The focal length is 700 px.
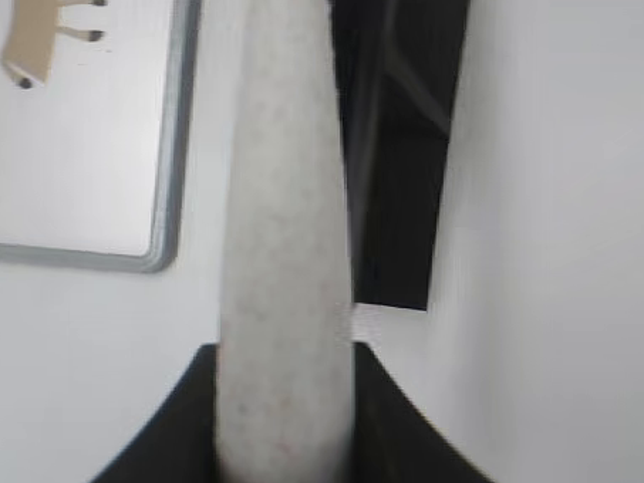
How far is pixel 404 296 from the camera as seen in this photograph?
11.97 inches

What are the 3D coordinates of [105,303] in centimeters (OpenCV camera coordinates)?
(-10.0, 2.8, 31.7)

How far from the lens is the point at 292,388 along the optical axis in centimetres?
8.9

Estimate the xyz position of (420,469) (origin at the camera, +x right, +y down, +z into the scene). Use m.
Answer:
(0.011, 0.026, 0.079)

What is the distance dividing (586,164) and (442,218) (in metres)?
0.062

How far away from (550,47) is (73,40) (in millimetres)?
208

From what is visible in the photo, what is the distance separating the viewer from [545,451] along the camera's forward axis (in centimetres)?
30.1

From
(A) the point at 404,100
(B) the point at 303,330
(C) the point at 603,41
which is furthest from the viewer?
(C) the point at 603,41

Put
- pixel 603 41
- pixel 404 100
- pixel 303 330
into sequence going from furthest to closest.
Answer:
pixel 603 41 → pixel 404 100 → pixel 303 330

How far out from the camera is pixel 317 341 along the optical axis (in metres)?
0.091

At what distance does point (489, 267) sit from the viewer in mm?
303

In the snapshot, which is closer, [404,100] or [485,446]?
[404,100]

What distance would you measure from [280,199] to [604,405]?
9.95 inches

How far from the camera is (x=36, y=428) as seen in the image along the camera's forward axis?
32.1 centimetres

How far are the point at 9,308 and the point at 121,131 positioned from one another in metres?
0.099

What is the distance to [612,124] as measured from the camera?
0.977 ft

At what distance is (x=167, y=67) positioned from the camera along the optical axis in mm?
309

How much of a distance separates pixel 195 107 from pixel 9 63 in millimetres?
87

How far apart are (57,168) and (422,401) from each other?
7.63 inches

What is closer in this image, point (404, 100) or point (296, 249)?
point (296, 249)

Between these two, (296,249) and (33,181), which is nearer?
(296,249)

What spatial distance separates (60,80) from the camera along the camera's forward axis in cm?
31.3

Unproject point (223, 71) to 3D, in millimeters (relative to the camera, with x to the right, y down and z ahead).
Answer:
(-44, -76, 313)
